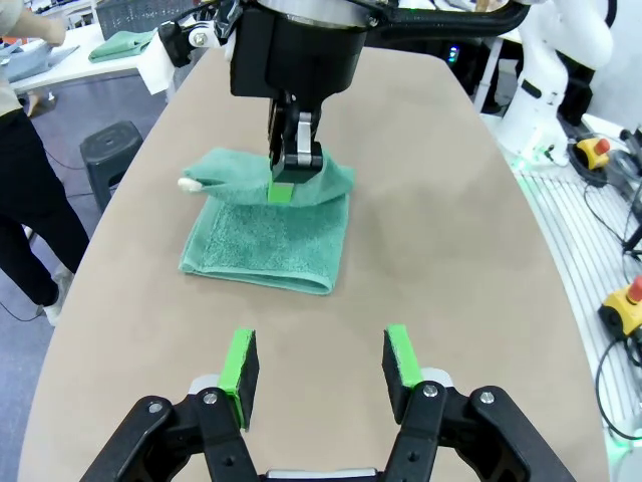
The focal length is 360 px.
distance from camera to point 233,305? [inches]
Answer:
About 14.0 inches
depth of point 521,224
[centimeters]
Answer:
About 45.2 centimeters
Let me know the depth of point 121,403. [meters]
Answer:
About 0.282 meters
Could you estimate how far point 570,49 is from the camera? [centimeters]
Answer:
About 54.3 centimeters
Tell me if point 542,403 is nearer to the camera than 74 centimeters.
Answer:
Yes
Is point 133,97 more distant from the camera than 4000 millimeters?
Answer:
No
